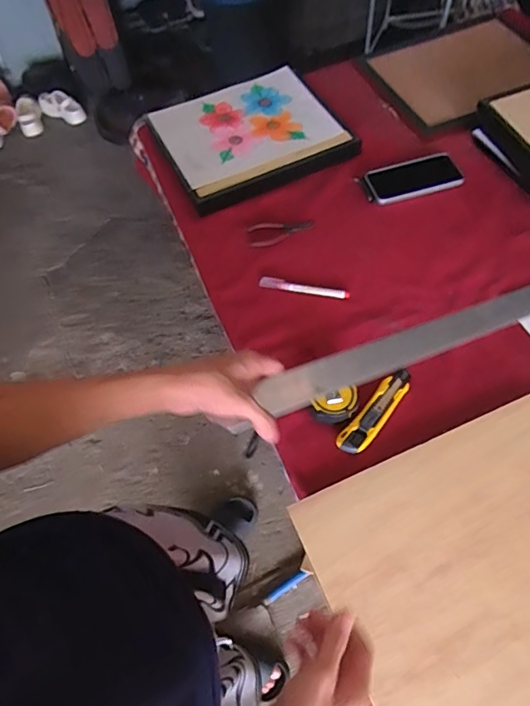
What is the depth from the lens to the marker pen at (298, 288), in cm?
73.7
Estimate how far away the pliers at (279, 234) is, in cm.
79.3
